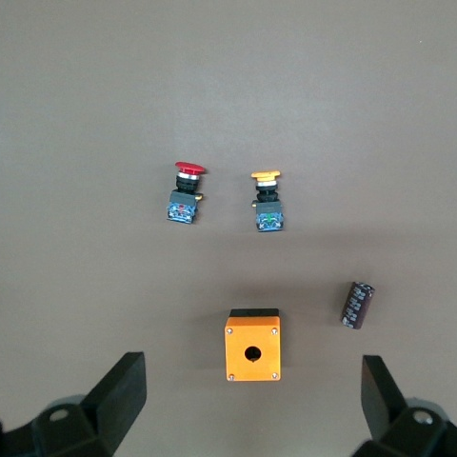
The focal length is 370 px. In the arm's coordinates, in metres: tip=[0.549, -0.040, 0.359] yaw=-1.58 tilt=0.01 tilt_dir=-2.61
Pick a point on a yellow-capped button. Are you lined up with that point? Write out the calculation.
Yellow-capped button: pixel (267, 202)
Where the gripper would land: (269, 239)
Offset right in the image ≈ -0.002 m
Offset up in the image ≈ 0.054 m
Image right, in the arm's axes = (cos(yaw), sin(yaw)) = (cos(-1.58), sin(-1.58)) = (-0.009, -1.000)
Image up, in the arm's axes = (-sin(yaw), cos(yaw)) = (1.000, -0.009)
Move = offset right · image right + offset up · image up = -0.002 · (-0.009, -1.000) + 0.054 · (1.000, -0.009) = (0.054, 0.002) m
Target = tip + move = (0.549, -0.040) + (0.054, 0.002) = (0.603, -0.038) m
Distance to move = √(0.054² + 0.002²) = 0.054 m
Lined up (within 0.02 m)? 0.054 ≥ 0.02, so no
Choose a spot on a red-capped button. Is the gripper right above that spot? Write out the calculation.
Red-capped button: pixel (187, 192)
Where the gripper would land: (269, 239)
Offset right in the image ≈ -0.109 m
Offset up in the image ≈ 0.068 m
Image right, in the arm's axes = (cos(yaw), sin(yaw)) = (cos(-1.58), sin(-1.58)) = (-0.009, -1.000)
Image up, in the arm's axes = (-sin(yaw), cos(yaw)) = (1.000, -0.009)
Move = offset right · image right + offset up · image up = -0.109 · (-0.009, -1.000) + 0.068 · (1.000, -0.009) = (0.069, 0.108) m
Target = tip + move = (0.549, -0.040) + (0.069, 0.108) = (0.618, 0.068) m
Distance to move = √(0.069² + 0.108²) = 0.128 m
Lined up (within 0.02 m)? 0.128 ≥ 0.02, so no
